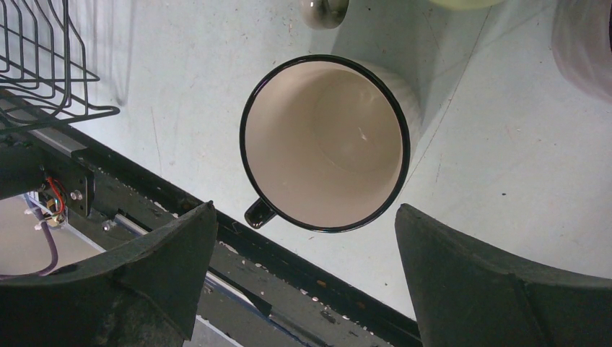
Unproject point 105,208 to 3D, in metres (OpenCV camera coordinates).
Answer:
(-0.260, 0.045, 0.395)

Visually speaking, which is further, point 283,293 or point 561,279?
point 283,293

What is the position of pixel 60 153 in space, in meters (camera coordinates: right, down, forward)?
(-0.318, -0.026, 0.395)

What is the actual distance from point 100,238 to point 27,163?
12.7cm

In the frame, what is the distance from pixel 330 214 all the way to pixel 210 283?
246 mm

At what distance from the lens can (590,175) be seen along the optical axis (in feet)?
0.625

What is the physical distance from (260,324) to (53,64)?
1.243 ft

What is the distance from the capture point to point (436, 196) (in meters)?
0.231

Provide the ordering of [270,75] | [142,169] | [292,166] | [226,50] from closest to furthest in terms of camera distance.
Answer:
[270,75], [292,166], [226,50], [142,169]

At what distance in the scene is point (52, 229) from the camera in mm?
457

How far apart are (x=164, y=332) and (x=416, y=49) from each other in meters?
0.209

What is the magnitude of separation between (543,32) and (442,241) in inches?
6.38

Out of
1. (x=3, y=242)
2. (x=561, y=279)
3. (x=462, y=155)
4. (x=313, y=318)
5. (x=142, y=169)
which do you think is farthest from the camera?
(x=3, y=242)

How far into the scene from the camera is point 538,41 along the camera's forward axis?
182 mm

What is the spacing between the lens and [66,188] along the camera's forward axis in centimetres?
40.3

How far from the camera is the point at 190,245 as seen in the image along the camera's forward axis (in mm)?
115

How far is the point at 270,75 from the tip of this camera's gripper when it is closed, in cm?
6.6

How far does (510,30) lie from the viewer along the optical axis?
185mm

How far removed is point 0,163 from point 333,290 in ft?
1.356

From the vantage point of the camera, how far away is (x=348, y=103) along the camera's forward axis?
0.233 metres

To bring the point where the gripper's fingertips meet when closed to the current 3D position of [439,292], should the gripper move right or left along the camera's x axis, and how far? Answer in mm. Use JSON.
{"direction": "right", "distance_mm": 44}

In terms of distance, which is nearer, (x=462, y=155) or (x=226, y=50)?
(x=462, y=155)

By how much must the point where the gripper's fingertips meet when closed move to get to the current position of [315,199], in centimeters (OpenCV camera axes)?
(0.5, -0.2, 3.0)

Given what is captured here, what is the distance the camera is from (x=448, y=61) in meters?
0.203

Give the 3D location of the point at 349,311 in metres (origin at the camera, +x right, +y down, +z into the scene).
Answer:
(0.039, 0.131, 0.296)

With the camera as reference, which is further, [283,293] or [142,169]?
[142,169]

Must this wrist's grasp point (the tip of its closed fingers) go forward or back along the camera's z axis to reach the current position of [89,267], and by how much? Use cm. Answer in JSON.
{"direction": "back", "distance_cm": 7.3}
